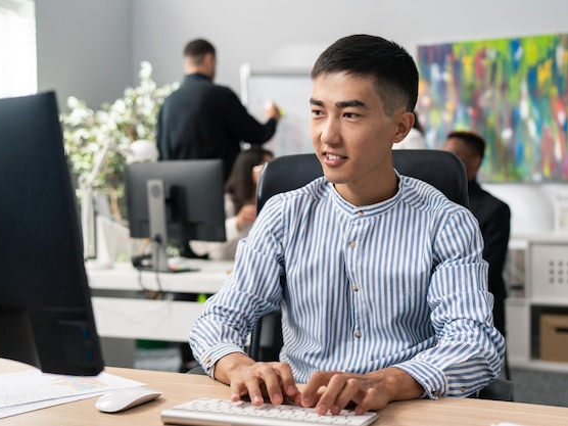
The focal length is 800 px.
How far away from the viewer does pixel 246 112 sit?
14.6ft

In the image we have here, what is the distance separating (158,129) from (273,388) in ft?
11.4

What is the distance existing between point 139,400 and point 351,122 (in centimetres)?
65

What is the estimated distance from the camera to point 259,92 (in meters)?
5.30

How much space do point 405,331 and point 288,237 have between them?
29 centimetres

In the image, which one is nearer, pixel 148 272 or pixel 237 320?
pixel 237 320

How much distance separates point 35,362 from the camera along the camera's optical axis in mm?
1017

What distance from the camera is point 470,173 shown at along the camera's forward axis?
3306 mm

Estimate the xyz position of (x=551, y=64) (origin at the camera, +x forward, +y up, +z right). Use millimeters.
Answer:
(4742, 877, 1581)

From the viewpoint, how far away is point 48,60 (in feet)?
15.3

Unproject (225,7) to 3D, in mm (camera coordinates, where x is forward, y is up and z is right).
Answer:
(5421, 1397, -400)

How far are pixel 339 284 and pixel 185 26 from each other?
170 inches

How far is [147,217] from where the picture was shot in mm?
3200

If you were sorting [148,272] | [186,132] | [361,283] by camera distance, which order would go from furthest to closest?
[186,132] → [148,272] → [361,283]

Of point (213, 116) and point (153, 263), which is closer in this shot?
point (153, 263)

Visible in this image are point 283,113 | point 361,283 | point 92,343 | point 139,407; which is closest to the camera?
point 92,343

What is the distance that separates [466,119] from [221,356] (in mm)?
3878

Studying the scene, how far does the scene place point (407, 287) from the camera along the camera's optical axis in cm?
147

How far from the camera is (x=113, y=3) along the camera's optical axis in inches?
213

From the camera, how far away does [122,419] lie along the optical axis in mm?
1079

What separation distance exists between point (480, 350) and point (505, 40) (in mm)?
3863

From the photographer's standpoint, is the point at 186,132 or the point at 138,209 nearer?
the point at 138,209

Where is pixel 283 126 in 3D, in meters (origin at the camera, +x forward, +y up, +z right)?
(5.30, 0.58, 0.00)
